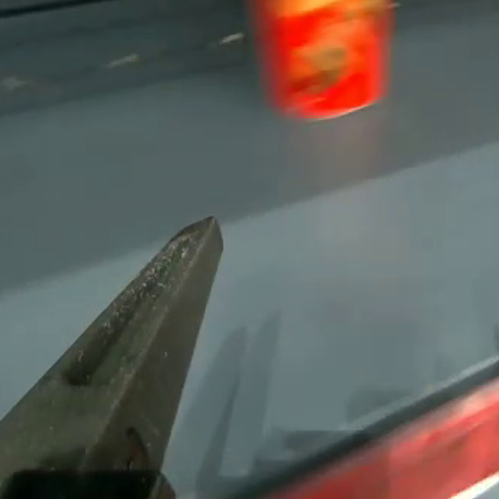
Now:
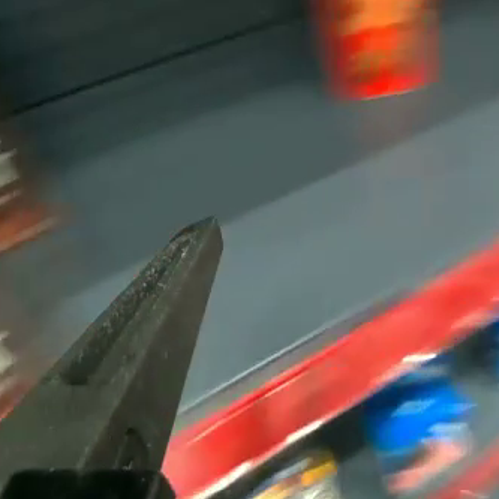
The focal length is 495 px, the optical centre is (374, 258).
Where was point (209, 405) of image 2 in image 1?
out of view
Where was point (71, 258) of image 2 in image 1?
out of view
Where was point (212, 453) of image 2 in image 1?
out of view
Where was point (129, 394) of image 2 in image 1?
on the gripper
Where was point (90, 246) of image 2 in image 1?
out of view
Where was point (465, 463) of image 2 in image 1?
out of view
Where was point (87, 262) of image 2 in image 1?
out of view
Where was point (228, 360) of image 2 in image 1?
out of view
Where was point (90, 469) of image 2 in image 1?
on the gripper
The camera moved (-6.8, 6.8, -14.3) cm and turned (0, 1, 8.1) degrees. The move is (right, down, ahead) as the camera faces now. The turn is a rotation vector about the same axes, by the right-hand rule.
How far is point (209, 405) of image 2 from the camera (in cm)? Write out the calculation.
In image 1: out of view, so can't triangulate
Depth by eye ≈ 25.4 cm
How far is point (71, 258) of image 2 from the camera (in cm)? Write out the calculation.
In image 1: out of view, so can't triangulate
Depth by eye ≈ 33.6 cm
